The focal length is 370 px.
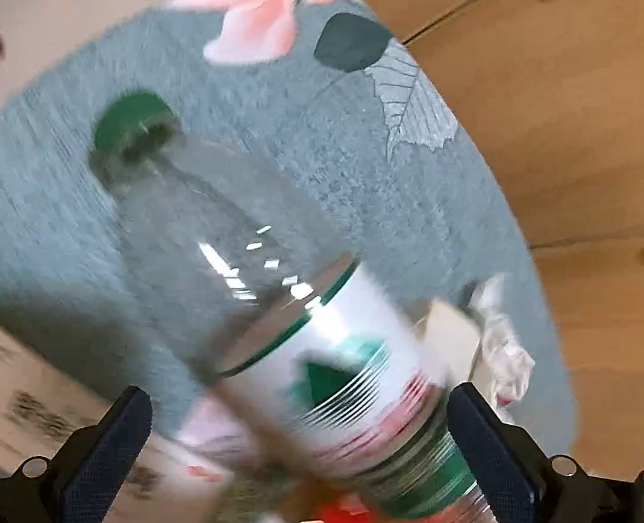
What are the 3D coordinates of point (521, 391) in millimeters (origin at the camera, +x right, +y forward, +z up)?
(123, 192, -76)

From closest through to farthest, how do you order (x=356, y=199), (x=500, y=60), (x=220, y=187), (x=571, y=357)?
(x=220, y=187), (x=356, y=199), (x=500, y=60), (x=571, y=357)

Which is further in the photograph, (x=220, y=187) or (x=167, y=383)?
(x=220, y=187)

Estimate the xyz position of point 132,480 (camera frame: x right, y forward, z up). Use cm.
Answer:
(-6.8, 10.4, -7.8)

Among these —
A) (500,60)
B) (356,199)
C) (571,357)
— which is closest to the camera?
(356,199)

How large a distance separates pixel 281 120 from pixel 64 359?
15.6 centimetres

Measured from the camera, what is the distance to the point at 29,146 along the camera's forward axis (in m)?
0.12

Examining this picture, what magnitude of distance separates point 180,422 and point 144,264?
69 mm

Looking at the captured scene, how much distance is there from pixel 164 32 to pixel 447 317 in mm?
214

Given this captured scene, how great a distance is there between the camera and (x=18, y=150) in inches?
4.50

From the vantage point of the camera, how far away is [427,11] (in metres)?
0.42

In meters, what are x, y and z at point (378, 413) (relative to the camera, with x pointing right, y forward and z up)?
(0.018, 0.106, -0.046)

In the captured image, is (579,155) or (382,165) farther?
(579,155)

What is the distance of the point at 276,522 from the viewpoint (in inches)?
6.13

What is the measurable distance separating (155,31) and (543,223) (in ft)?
2.10

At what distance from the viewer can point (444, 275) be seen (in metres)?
0.25

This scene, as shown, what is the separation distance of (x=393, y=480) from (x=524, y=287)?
27.0 centimetres

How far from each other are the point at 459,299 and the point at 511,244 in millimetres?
105

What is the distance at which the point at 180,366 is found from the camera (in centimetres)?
14.4

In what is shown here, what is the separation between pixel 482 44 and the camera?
424mm

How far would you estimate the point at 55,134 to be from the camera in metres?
0.12

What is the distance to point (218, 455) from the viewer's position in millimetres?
147

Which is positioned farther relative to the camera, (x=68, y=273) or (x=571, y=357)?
(x=571, y=357)
